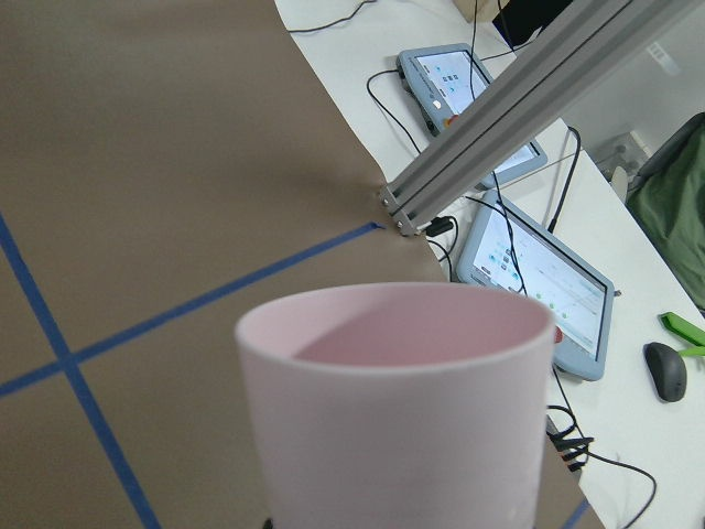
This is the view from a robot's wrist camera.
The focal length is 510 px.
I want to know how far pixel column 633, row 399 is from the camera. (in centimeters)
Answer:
85.5 centimeters
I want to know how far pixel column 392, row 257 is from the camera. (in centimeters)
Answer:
59.4 centimeters
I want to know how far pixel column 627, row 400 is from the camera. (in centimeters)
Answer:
84.5 centimeters
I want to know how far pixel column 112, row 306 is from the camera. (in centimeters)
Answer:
42.4 centimeters
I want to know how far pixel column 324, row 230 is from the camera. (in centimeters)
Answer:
56.3 centimeters
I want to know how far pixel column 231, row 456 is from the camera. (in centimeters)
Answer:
42.0 centimeters
